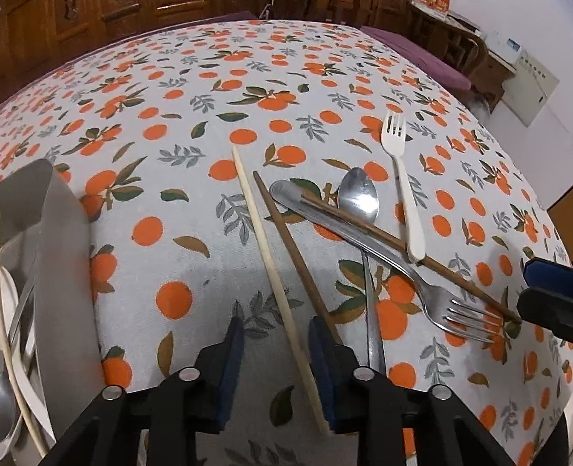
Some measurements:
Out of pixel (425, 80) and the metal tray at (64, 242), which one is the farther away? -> Pixel (425, 80) is deeper.
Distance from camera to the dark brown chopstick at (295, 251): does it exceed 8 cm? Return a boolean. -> True
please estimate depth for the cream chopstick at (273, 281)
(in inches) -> Roughly 5.5 in from the viewpoint.
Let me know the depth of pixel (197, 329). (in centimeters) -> Close to 12.2 cm.
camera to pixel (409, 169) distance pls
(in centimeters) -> Around 20.6 cm.
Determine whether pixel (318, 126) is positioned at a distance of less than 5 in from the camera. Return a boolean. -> False
